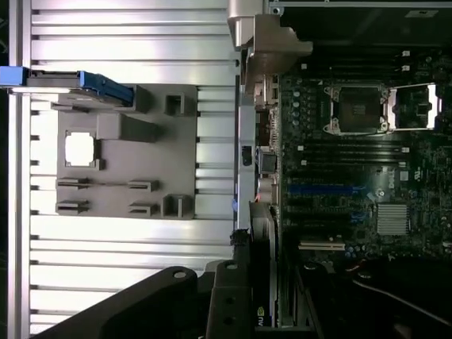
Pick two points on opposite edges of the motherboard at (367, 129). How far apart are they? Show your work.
True span ≈ 29.3 cm
Edge pixels: (366, 57), (371, 257)
Span in the image = sqrt((371 - 366)^2 + (257 - 57)^2) = 200 px
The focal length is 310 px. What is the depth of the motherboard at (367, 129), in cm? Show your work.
Depth = focal length * true span / span in the image = 310 * 29.3 / 200 = 45.4 cm
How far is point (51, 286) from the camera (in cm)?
50.2
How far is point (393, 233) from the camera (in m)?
0.450
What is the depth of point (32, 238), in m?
0.504
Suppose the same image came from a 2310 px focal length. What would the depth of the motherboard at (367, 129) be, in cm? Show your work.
Depth = focal length * true span / span in the image = 2310 * 29.3 / 200 = 338.4 cm
